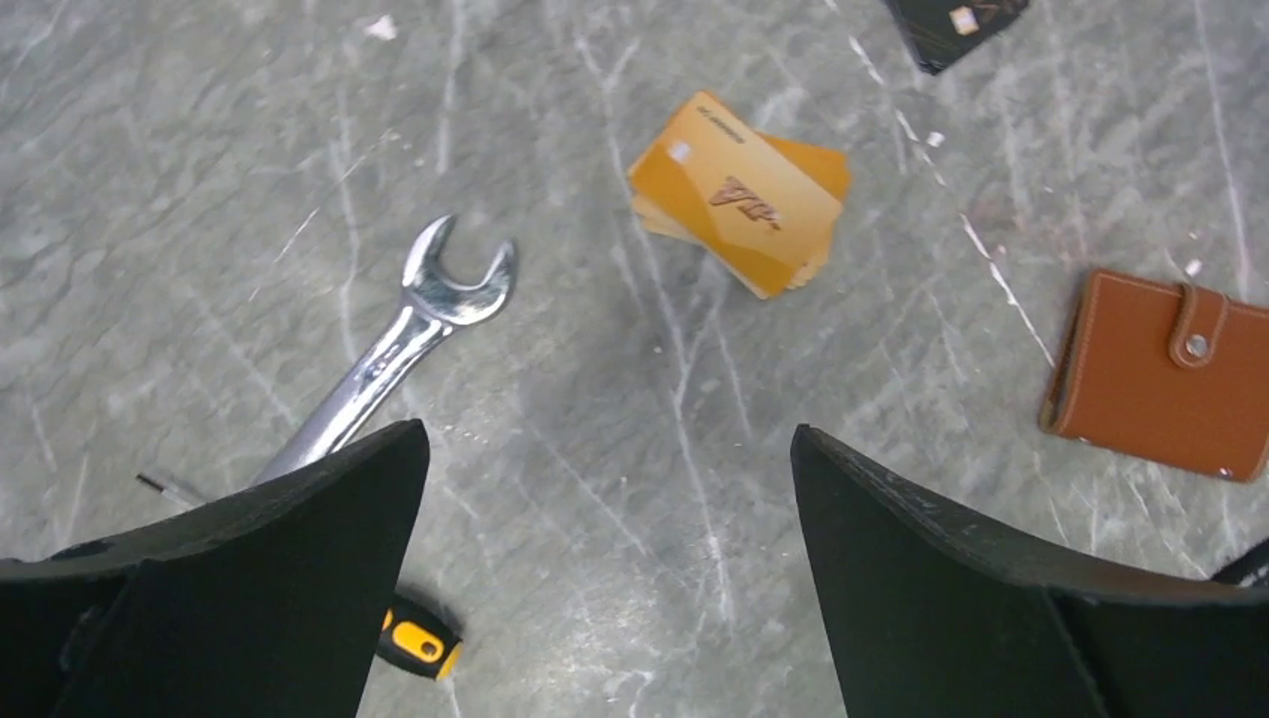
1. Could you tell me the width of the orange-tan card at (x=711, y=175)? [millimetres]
approximately 54 millimetres
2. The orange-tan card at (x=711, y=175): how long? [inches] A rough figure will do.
approximately 4 inches
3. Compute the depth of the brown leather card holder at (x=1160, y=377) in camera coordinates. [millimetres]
approximately 296 millimetres
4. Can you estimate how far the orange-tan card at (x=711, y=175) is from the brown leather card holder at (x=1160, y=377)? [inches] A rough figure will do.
approximately 9 inches
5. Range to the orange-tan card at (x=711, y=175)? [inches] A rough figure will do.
approximately 11 inches
